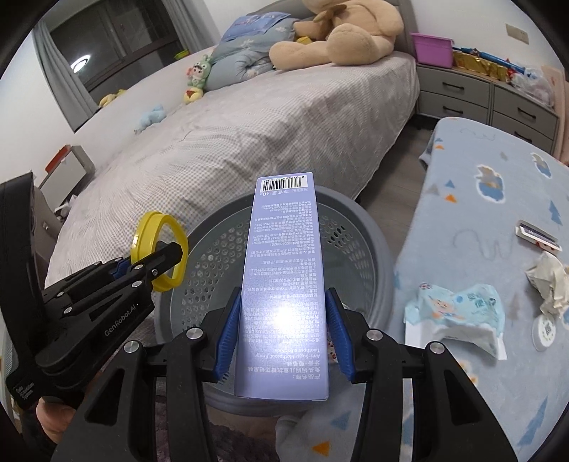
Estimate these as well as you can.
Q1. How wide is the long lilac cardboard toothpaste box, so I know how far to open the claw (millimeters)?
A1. Approx. 43 millimetres.

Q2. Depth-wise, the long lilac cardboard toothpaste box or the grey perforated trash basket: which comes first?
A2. The long lilac cardboard toothpaste box.

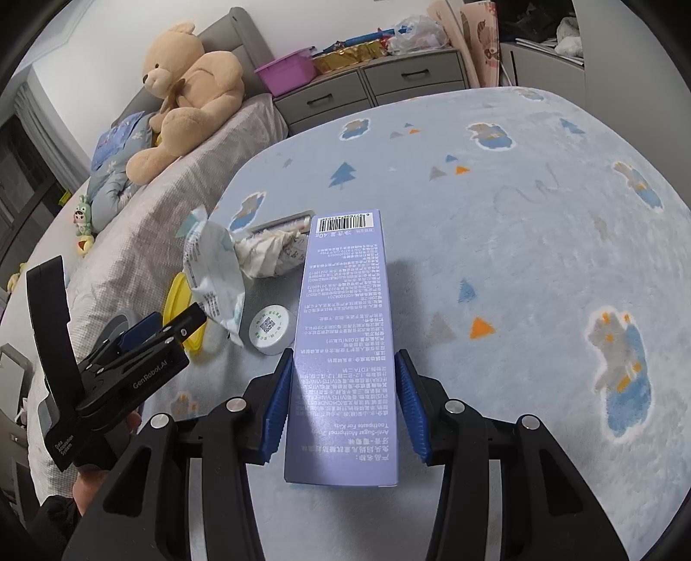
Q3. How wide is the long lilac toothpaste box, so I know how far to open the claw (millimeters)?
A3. Approx. 43 millimetres.

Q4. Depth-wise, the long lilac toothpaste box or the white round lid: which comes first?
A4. The long lilac toothpaste box.

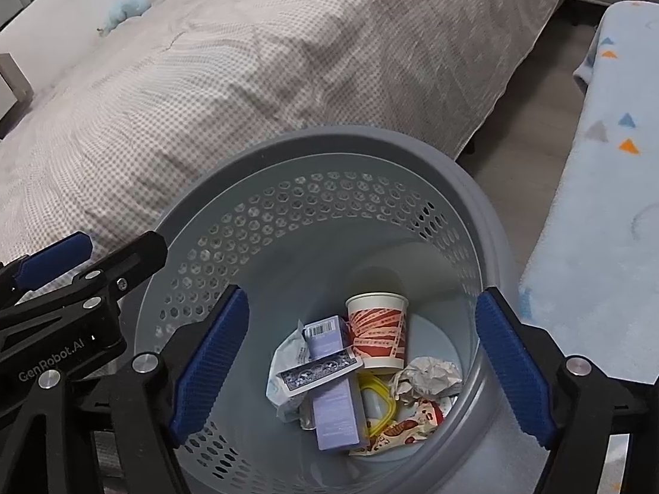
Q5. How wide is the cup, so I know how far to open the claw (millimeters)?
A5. Approx. 59 millimetres.

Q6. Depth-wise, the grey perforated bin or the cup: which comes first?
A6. The grey perforated bin.

